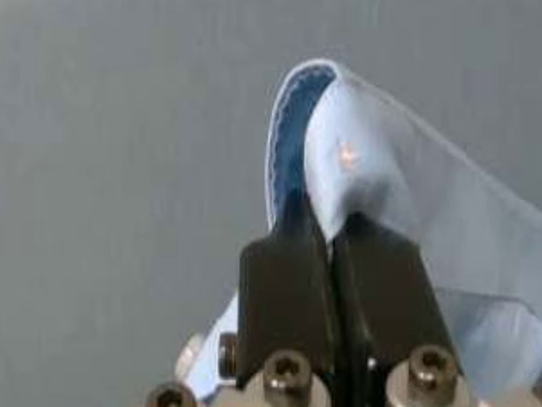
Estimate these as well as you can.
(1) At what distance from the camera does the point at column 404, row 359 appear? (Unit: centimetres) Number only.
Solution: 9.8
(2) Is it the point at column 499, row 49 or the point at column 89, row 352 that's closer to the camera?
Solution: point at column 499, row 49
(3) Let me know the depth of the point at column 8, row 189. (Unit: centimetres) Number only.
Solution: 50.7
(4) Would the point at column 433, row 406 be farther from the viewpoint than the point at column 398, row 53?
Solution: no
